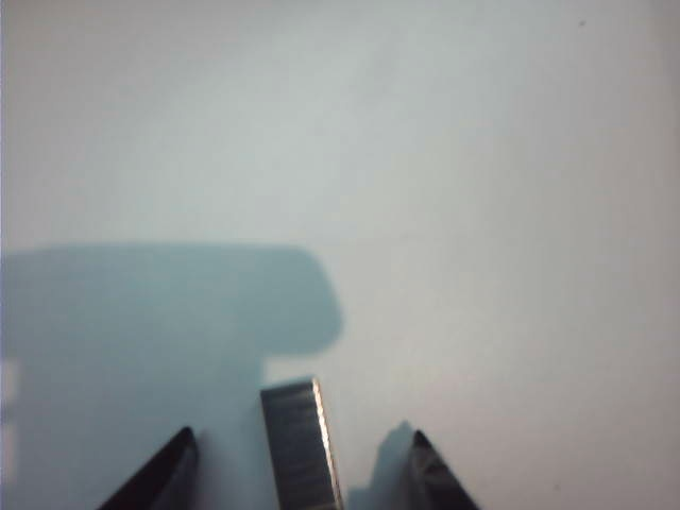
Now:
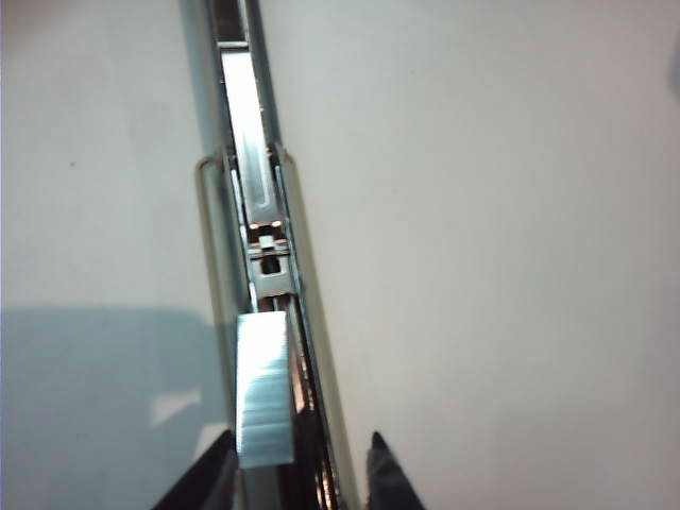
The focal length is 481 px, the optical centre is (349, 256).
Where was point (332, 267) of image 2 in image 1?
out of view
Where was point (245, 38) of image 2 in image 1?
out of view
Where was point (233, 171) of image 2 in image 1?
out of view
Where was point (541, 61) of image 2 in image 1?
out of view
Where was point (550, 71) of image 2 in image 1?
out of view
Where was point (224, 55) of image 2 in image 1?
out of view
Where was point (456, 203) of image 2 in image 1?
out of view
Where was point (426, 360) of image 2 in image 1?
out of view
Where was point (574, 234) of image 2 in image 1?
out of view
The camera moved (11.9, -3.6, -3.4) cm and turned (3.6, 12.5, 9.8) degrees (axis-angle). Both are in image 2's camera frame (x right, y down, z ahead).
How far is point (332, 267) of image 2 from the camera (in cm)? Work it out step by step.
Match in image 1: out of view, so can't triangulate
Depth by eye ≈ 18.5 cm
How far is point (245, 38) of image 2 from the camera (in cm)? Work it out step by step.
Match in image 1: out of view, so can't triangulate
Depth by eye ≈ 16.7 cm
